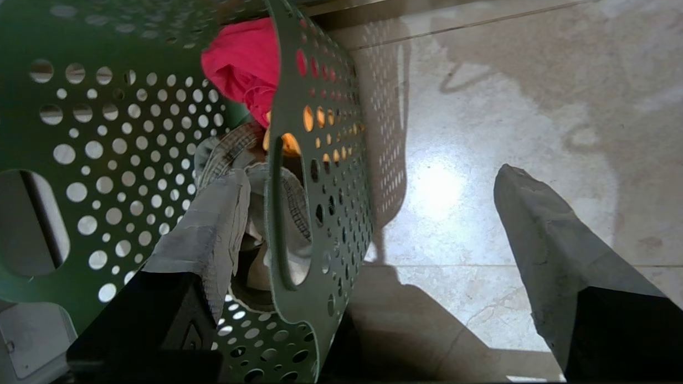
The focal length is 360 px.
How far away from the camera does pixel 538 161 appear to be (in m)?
0.482

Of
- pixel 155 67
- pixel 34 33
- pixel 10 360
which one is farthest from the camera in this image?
pixel 10 360

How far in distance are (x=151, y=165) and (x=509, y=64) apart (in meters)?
0.493

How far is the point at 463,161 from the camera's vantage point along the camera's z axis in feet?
1.677

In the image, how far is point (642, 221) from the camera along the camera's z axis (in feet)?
1.500

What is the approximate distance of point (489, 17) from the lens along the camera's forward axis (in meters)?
0.469

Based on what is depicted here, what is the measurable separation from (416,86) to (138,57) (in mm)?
363

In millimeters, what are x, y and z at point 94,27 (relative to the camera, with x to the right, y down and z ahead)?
(-251, -167, 357)

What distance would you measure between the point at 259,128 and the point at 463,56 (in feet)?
0.966

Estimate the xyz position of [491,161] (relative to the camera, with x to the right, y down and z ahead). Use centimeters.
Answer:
(21.1, -4.3, 50.0)

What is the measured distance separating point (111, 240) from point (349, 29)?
41.9cm

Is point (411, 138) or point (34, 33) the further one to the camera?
point (411, 138)

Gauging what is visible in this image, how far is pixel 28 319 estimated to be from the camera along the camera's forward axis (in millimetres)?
806

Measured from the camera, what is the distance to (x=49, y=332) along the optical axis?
2.792ft

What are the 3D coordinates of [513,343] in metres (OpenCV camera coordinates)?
(0.260, 0.230, 0.534)

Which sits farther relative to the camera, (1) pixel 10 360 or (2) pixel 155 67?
(1) pixel 10 360

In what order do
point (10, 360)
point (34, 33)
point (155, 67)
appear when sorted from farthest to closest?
point (10, 360)
point (155, 67)
point (34, 33)

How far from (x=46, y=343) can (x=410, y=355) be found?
86.1 cm

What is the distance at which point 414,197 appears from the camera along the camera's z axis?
1.786 ft

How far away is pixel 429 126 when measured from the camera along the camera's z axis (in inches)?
20.39

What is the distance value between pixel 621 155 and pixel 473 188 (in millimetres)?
185

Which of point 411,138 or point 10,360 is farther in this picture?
point 10,360

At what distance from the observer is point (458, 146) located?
51.0 cm
